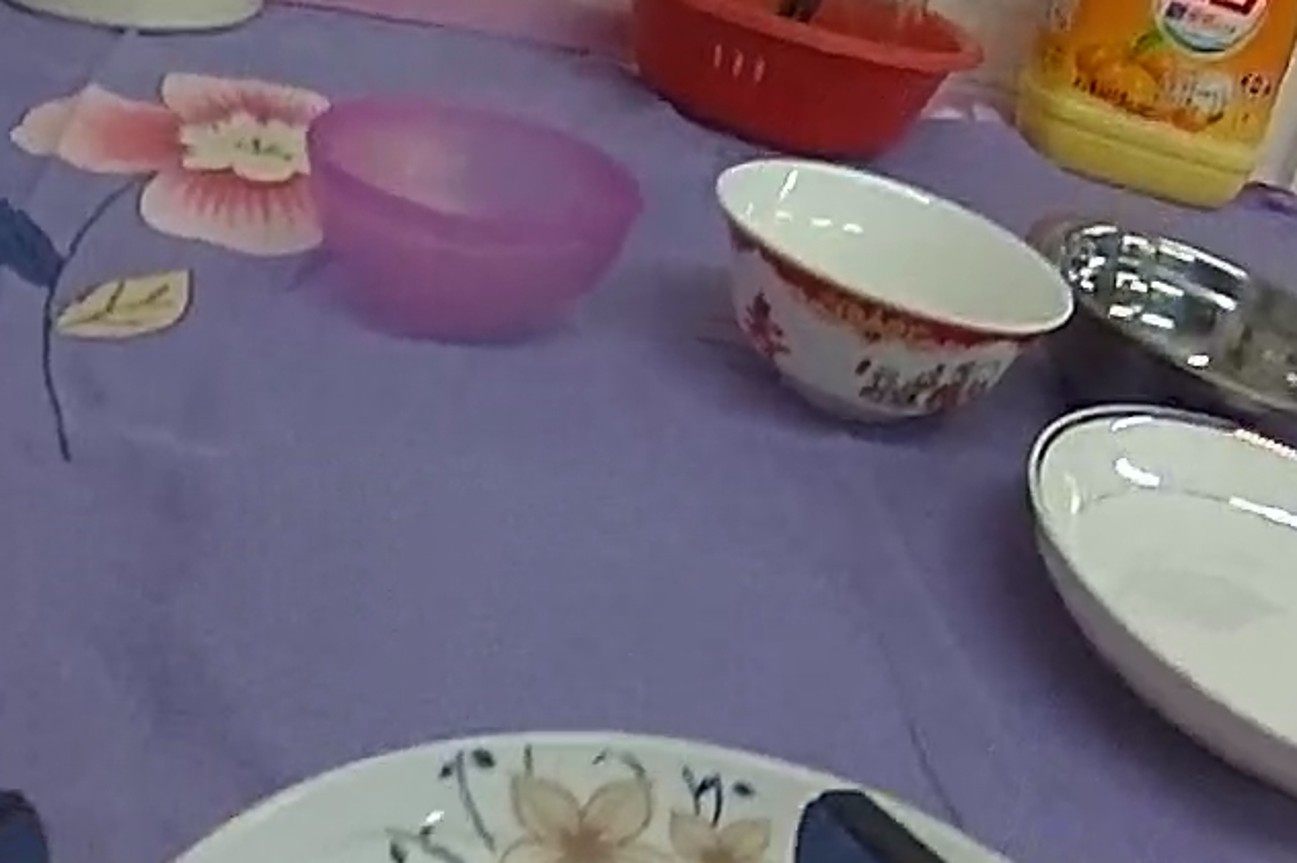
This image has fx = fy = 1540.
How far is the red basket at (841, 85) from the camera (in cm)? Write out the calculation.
True size ≈ 14.1 cm
Opposite edges: (633, 5), (925, 104)
Size in the image = √((925 - 633)² + (104 - 5)²) = 308 px
Depth = focal length · true size / size in the image = 1540 · 14.1 / 308 = 70.5 cm
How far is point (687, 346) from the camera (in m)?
0.471
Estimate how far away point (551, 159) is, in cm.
48.1
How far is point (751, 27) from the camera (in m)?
0.634
